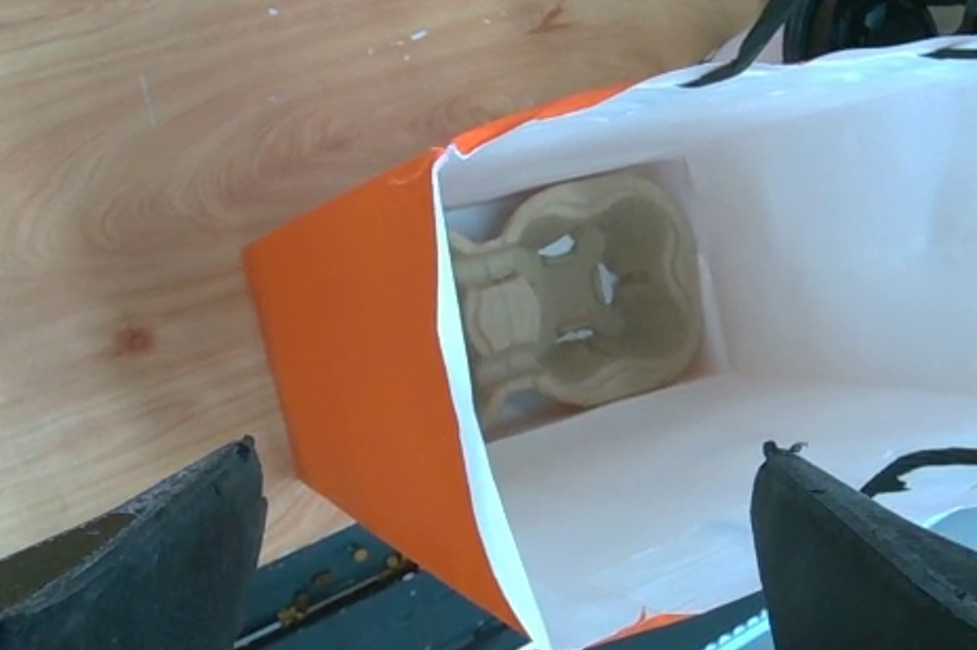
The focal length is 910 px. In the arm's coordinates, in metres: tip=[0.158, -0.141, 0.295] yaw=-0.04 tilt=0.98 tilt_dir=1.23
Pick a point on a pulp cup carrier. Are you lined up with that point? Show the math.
Pulp cup carrier: pixel (580, 289)
Spot straight below the gripper: (248, 405)
Offset right in the picture ≈ 0.150 m
Offset up in the picture ≈ 0.058 m
Picture right, in the arm's axes = (cos(yaw), sin(yaw)) = (cos(-0.04), sin(-0.04)) = (0.999, -0.040)
Picture up, in the arm's axes = (-sin(yaw), cos(yaw)) = (0.040, 0.999)
Move = offset right × picture right + offset up × picture up = 0.150 × (0.999, -0.040) + 0.058 × (0.040, 0.999) = (0.152, 0.052) m
Target = tip + move = (0.158, -0.141) + (0.152, 0.052) = (0.310, -0.089) m
Length of the move = √(0.152² + 0.052²) = 0.161 m
Lined up (within 0.02 m)? 0.161 ≥ 0.02, so no
